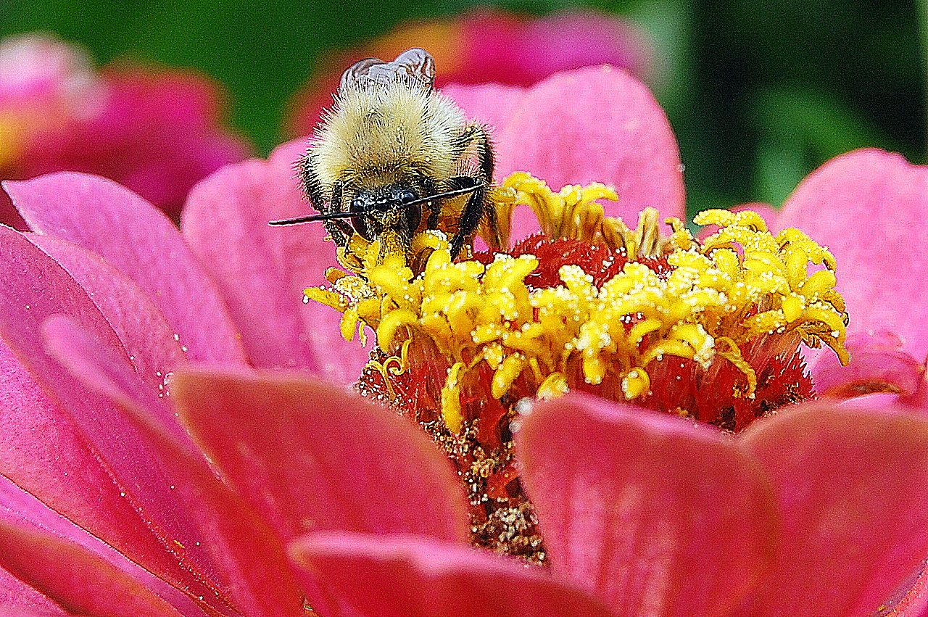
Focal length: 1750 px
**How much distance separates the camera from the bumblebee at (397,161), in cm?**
about 9.9 cm

